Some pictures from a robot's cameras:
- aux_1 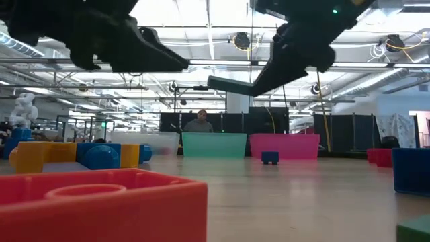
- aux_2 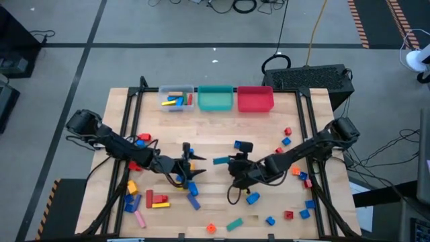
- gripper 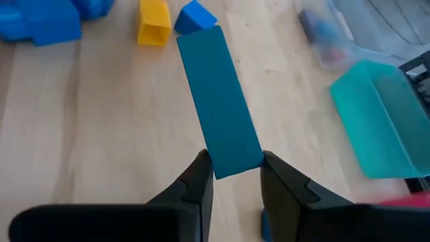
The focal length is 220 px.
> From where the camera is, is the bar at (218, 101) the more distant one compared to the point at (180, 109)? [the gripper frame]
No.
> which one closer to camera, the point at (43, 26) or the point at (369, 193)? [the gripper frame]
point at (43, 26)
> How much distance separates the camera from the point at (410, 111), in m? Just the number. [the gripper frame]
0.369
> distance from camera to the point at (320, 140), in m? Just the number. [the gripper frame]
0.317
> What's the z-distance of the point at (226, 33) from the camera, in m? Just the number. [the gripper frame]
0.317
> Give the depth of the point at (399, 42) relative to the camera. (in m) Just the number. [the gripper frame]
3.136
